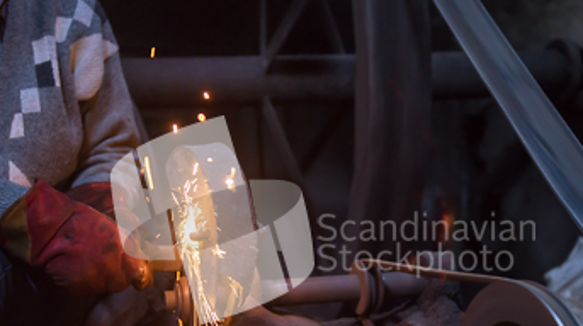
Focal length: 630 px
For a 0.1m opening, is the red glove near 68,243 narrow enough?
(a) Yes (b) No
(b) No
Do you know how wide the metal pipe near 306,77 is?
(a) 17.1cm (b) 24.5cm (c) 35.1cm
(a) 17.1cm
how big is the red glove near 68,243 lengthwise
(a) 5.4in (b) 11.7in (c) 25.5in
(b) 11.7in
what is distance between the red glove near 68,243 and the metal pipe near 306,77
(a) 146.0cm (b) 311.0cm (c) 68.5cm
(a) 146.0cm
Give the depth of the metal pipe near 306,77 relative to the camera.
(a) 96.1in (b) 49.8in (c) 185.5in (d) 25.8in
(a) 96.1in
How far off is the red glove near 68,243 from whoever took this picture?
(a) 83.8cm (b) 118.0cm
(b) 118.0cm
